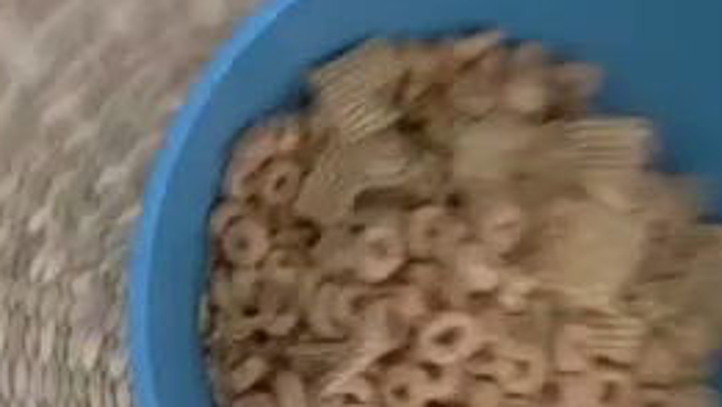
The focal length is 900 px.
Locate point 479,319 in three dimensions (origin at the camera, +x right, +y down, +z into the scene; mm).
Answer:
(25, 26, 206)

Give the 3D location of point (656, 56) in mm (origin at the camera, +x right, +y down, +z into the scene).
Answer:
(63, -31, 219)

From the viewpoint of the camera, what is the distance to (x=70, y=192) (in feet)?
0.74

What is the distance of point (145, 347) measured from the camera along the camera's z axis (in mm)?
161

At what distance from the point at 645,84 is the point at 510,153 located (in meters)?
0.04

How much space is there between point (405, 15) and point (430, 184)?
0.04 meters

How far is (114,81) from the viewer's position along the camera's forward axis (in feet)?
0.75

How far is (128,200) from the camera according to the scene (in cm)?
22.8

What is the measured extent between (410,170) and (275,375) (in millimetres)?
56

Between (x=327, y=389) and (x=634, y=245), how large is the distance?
7.8 cm

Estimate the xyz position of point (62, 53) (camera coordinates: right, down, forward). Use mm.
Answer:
(-77, -39, 227)

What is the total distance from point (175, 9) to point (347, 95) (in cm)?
5.5

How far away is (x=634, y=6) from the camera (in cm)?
20.8

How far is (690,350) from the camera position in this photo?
0.22 metres

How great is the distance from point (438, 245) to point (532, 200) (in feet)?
0.08

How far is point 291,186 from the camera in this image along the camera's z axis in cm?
21.2

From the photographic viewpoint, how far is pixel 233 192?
0.21 m

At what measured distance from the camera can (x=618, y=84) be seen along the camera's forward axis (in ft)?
0.75
